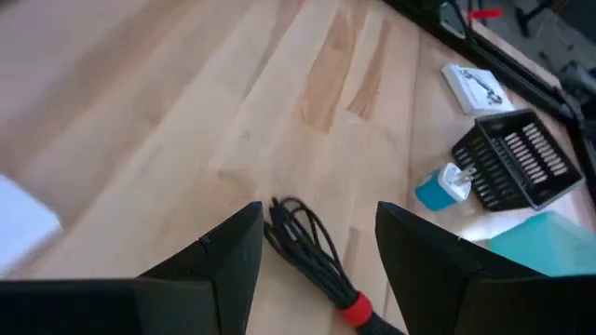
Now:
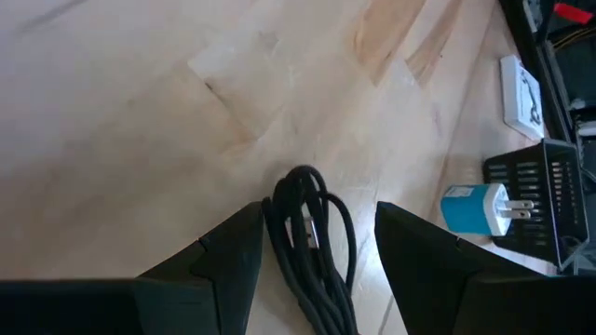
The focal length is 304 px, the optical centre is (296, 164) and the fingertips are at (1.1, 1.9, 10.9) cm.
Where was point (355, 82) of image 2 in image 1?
[310, 138]
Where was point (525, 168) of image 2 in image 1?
[476, 145]
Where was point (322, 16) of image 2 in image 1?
[275, 109]
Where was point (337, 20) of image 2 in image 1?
[286, 106]
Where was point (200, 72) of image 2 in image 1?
[214, 166]
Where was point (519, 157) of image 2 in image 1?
[468, 139]
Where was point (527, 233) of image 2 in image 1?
[503, 192]
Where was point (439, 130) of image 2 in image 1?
[394, 143]
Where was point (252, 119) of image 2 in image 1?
[249, 182]
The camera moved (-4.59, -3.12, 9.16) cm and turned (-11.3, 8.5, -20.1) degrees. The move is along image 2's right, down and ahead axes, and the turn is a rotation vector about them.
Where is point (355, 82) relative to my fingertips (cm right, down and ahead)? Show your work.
In image 1: (310, 138)
Lens distortion: small
Corrected for the turn = (310, 138) rotated by (11.3, -8.5, 20.1) degrees = (284, 76)
Shift in x = 284 - 355 = -71 px
Pixels from centre = 284 - 296 = -12 px
Depth = (focal length * move right - pixels from centre * move ahead) / shift = (304 * (-4.59) - (-12) * 9.16) / (-71) = (-1395.36 - (-109.92)) / (-71) = -1285.44 / (-71) = 18.1 cm
Right of the camera = (x - centre x) * depth / focal length = (355 - 296) * 18.1 / 304 = 3.5 cm
Down from the camera = (y - centre y) * depth / focal length = (82 - 164) * 18.1 / 304 = -4.9 cm
From the fingertips = (right, down, depth) - fingertips = (3.5, -4.9, 18.1) - (1.1, 1.9, 10.9) = (2.4, -6.8, 7.2) cm
Between the fingers? no
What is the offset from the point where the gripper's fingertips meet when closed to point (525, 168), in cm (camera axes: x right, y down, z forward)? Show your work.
In image 1: (476, 145)
Lens distortion: small
Corrected for the turn = (476, 145) rotated by (11.3, -8.5, 20.1) degrees = (428, 141)
Shift in x = 428 - 525 = -97 px
Pixels from centre = 428 - 296 = 132 px
Depth = (focal length * move right - pixels from centre * move ahead) / shift = (304 * (-4.59) - 132 * 9.16) / (-97) = (-1395.36 - 1209.12) / (-97) = -2604.48 / (-97) = 26.9 cm
Right of the camera ~ 20.6 cm
Down from the camera ~ 0.4 cm
From the fingertips = (right, down, depth) - fingertips = (20.6, 0.4, 26.9) - (1.1, 1.9, 10.9) = (19.5, -1.5, 16.0) cm
Between the fingers? no
